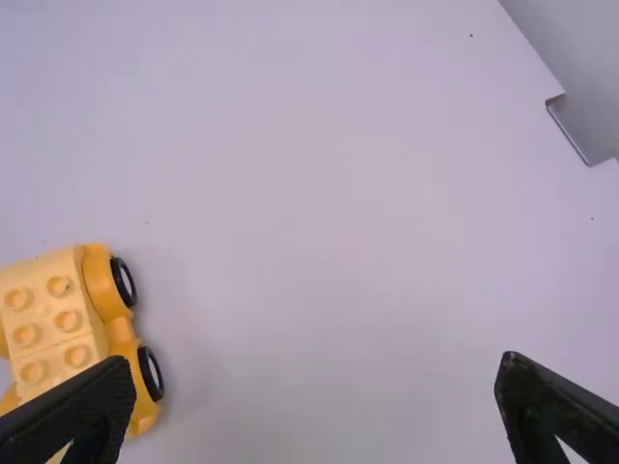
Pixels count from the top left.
If the yellow car slid a bit rightward in the camera's view, would the room between it and the gripper become larger or smaller?
Smaller
To drag the yellow car away from the centre of the photo, which way should it be pulled, right or left?
Left
